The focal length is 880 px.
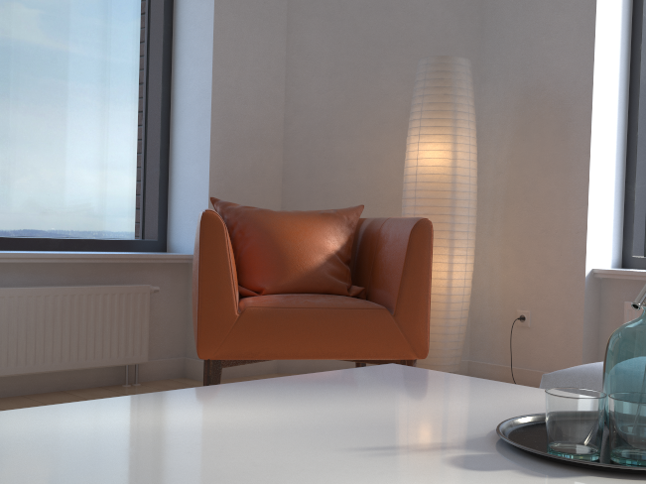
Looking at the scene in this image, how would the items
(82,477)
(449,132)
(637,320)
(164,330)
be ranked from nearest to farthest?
(82,477), (637,320), (449,132), (164,330)

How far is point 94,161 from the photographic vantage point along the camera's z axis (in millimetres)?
4310

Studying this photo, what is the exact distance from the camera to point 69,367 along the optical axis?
149 inches

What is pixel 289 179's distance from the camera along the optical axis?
451 cm

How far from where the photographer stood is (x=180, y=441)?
3.77 feet

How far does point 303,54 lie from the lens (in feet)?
14.8

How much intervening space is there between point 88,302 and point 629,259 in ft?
8.31

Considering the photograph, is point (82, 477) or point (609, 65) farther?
point (609, 65)

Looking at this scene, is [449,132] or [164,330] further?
[164,330]

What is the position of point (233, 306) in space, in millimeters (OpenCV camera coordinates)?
(-319, 233, 3164)

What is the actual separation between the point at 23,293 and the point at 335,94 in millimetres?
1817

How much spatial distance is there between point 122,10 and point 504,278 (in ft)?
7.53

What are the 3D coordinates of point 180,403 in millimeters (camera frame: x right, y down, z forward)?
(-226, 256, 1405)

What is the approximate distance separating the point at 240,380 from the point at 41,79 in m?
1.67

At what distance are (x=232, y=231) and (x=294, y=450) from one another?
2.56m

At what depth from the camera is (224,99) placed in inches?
167

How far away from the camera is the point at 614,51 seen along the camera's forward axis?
4.12m

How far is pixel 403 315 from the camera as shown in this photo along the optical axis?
329cm

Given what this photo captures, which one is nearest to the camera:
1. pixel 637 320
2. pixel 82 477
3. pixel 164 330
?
pixel 82 477

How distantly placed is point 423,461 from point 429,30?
3.68 meters

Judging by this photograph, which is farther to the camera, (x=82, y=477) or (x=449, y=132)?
(x=449, y=132)

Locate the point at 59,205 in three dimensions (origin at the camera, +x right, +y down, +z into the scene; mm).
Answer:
(-1233, -168, 4190)

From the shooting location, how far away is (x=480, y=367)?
4414mm
